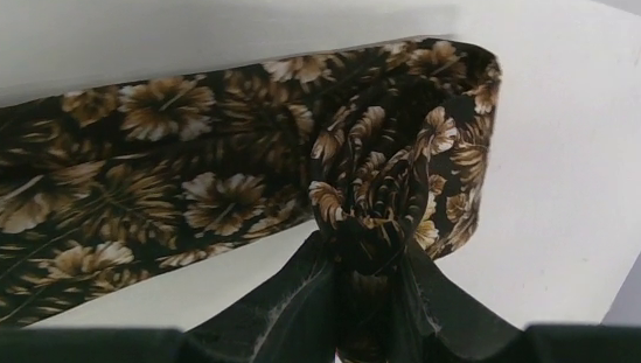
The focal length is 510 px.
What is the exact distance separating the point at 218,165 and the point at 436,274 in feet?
0.25

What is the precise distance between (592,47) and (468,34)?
94 mm

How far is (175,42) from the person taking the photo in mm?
136

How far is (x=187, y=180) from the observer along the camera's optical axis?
148 mm

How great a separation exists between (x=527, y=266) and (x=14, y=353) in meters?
0.34

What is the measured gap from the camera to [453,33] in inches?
7.33

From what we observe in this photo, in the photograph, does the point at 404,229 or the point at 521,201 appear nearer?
the point at 404,229

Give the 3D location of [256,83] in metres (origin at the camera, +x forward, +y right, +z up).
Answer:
(0.147, -0.018, 0.028)

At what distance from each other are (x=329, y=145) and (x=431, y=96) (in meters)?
0.04

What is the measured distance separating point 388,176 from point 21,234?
0.09 m

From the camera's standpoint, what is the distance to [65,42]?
0.404 ft

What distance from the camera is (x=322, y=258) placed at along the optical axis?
0.381 feet

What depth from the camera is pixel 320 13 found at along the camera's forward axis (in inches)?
6.03

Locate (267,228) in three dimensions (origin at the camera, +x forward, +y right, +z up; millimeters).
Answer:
(171, -17, -16)

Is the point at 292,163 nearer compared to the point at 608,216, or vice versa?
the point at 292,163

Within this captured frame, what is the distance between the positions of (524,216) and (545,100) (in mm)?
80

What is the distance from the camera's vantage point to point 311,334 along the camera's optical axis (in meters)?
0.08

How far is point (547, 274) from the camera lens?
0.36m

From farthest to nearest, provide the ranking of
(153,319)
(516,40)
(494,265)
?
(494,265) > (516,40) > (153,319)

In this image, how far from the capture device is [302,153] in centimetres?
16.4

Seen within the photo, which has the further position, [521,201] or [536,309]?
[536,309]

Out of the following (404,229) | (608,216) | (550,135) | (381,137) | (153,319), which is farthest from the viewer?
(608,216)

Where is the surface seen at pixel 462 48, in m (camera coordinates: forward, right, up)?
(0.170, 0.050, 0.046)
